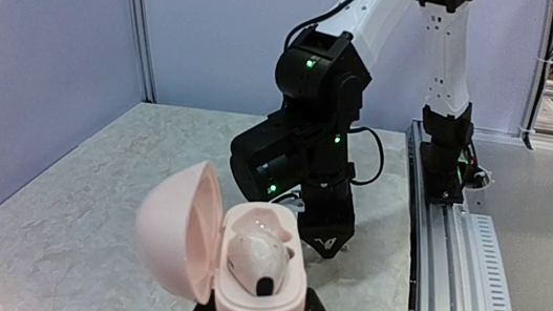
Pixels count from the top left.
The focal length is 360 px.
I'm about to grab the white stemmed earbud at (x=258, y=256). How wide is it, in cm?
1.3 centimetres
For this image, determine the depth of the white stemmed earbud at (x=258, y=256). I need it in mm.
70 millimetres
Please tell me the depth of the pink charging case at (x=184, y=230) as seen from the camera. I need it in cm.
6.9 centimetres
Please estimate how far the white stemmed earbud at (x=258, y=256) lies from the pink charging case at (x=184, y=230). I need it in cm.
1.6 centimetres
